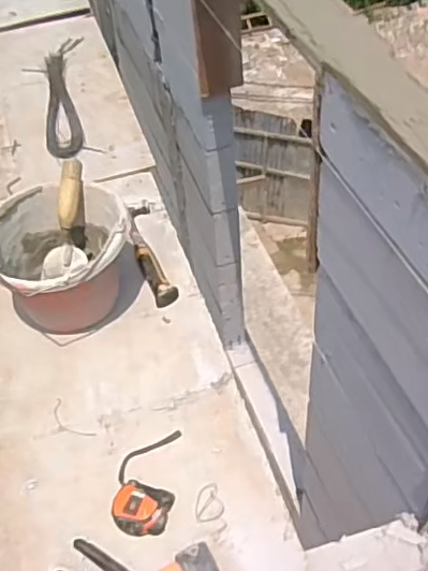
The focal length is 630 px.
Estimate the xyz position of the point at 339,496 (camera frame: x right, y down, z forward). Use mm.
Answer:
(265, 447, 1320)

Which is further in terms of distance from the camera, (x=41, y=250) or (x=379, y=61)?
(x=41, y=250)

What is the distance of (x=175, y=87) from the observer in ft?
6.052

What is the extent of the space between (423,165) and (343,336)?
0.419 m

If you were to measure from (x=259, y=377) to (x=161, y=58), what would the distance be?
3.459 ft

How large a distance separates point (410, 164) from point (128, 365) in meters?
0.539

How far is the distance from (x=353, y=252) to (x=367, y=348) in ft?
0.490

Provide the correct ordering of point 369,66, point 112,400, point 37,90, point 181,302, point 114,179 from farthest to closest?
point 37,90, point 114,179, point 181,302, point 112,400, point 369,66

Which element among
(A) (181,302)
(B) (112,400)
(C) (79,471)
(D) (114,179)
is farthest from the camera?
(D) (114,179)

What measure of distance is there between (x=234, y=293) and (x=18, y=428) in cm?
119.0

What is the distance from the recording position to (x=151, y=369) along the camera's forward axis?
99.5 centimetres

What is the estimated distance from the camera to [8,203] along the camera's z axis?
1052mm

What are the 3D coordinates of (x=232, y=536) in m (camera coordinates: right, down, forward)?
(0.023, 0.322, 0.797)

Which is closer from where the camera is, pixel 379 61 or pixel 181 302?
pixel 379 61

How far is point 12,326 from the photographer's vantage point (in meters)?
1.059

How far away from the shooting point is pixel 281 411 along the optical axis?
80.30 inches

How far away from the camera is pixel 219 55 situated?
1463 mm

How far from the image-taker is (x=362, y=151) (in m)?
0.774

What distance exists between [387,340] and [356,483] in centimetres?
42.8

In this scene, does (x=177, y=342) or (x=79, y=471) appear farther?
(x=177, y=342)

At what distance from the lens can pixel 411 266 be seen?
0.721 m

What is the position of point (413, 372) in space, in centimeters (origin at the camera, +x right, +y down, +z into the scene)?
(25.1, 11.1, 79.5)

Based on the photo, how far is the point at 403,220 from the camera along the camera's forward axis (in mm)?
717
